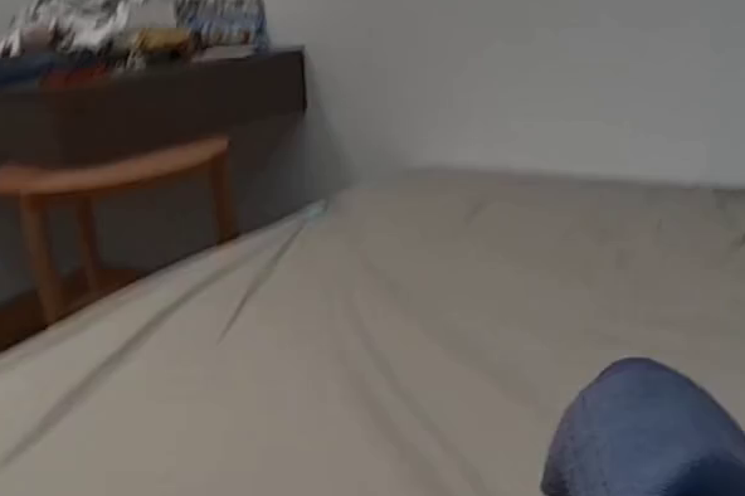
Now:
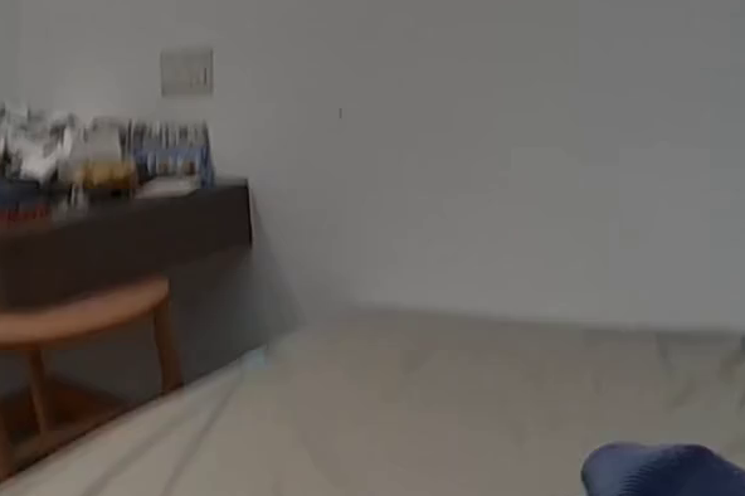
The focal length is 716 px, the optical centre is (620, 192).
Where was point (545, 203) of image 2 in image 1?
[605, 60]
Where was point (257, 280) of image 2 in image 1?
[312, 140]
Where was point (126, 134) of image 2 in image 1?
[180, 4]
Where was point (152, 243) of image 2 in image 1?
[209, 105]
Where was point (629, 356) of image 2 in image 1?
[688, 207]
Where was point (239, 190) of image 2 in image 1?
[294, 57]
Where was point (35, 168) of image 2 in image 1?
[89, 39]
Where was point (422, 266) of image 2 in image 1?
[479, 125]
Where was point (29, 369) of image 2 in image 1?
[80, 236]
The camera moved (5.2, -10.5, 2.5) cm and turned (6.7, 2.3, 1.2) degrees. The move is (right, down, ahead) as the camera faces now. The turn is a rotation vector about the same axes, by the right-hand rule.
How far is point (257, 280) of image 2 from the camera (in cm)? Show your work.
In image 1: (312, 140)
Lens distortion: too large to triangulate
Depth ~ 144.4 cm
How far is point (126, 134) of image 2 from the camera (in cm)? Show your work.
In image 1: (180, 4)
Lens distortion: too large to triangulate
Depth ~ 131.7 cm
